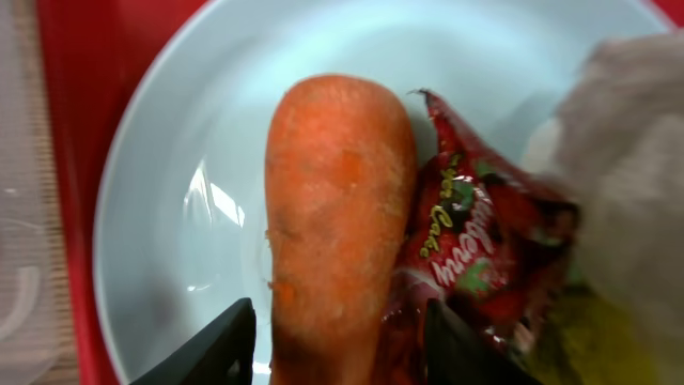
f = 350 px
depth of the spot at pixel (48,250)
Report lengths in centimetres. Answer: about 12.1 cm
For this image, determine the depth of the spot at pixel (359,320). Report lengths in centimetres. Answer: about 8.9 cm
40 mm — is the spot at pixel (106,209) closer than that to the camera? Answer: no
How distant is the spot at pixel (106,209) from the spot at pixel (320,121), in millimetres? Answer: about 68 mm
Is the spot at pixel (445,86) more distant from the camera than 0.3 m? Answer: no
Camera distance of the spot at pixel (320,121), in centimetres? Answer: about 8.9 cm
